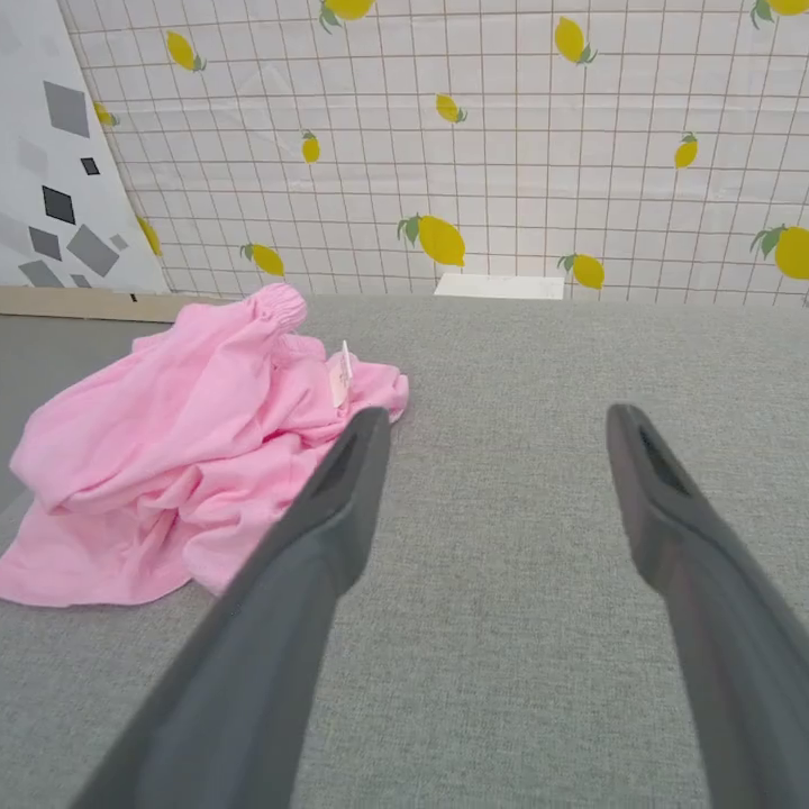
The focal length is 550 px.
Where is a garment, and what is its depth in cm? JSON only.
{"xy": [171, 451], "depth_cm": 22.4}
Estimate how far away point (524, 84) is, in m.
0.801
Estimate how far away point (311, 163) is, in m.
0.917
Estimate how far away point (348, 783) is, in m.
0.183
